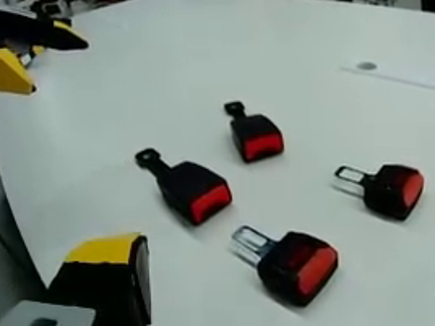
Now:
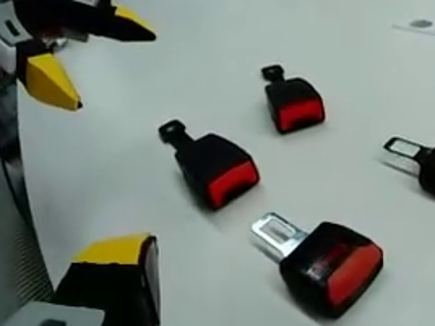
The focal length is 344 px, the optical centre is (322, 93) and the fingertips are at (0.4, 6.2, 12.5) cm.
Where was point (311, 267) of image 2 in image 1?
[283, 265]
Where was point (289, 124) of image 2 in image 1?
[253, 154]
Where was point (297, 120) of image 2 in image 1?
[260, 151]
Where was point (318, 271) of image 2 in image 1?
[289, 268]
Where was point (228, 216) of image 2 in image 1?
[207, 230]
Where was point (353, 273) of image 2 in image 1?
[316, 269]
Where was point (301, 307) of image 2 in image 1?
[275, 298]
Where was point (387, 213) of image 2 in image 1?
[337, 226]
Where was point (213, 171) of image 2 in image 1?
[193, 192]
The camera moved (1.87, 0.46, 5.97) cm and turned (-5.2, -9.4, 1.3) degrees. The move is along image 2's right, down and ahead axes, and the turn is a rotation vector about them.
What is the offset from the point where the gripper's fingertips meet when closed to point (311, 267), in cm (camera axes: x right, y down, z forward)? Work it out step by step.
Match in image 1: (283, 265)
Lens distortion: too large to triangulate
Depth ≈ 18.0 cm
Right of the camera ≈ -0.6 cm
Down from the camera ≈ 10.0 cm
Offset = (right, down, depth) − fingertips = (-0.6, 10.0, 18.0) − (0.4, 6.2, 12.5) = (-1.0, 3.8, 5.5) cm
Between the fingers? no
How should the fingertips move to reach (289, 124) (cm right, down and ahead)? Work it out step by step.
Match in image 1: (253, 154)
Lens distortion: too large to triangulate
Depth ≈ 34.2 cm
Right of the camera = (x − centre x) × depth / focal length = (289 − 322) × 34.2 / 344 = -3.3 cm
Down from the camera = (y − centre y) × depth / focal length = (124 − 93) × 34.2 / 344 = 3.1 cm
Offset = (right, down, depth) − fingertips = (-3.3, 3.1, 34.2) − (0.4, 6.2, 12.5) = (-3.7, -3.1, 21.7) cm
Between the fingers? no
